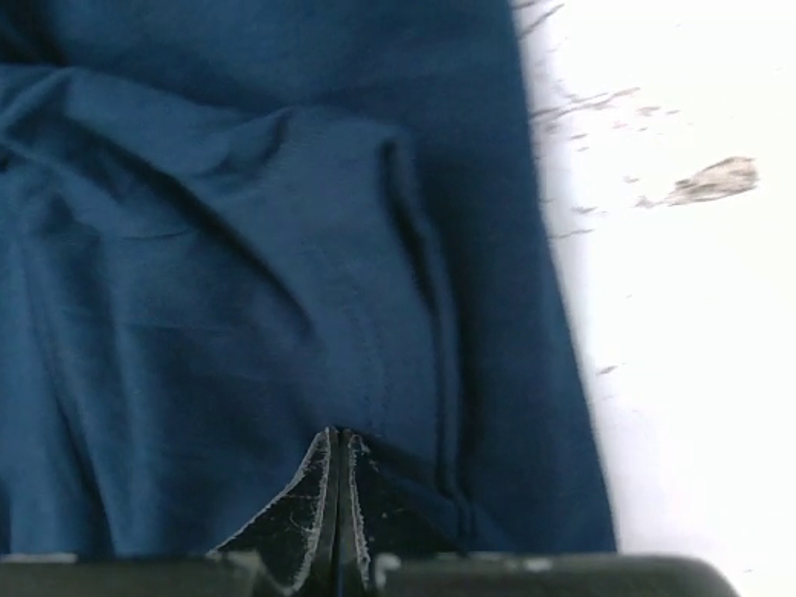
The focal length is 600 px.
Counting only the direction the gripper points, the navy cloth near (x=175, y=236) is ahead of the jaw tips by 1.7 cm.
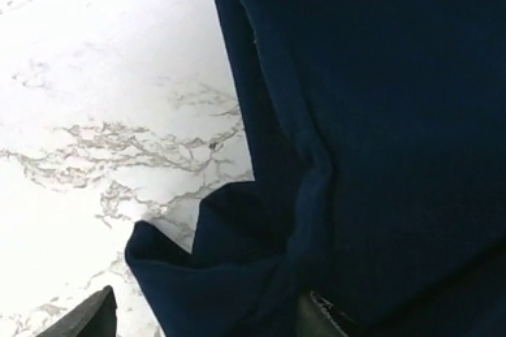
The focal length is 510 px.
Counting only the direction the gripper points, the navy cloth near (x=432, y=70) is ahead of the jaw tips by 6.0 cm.
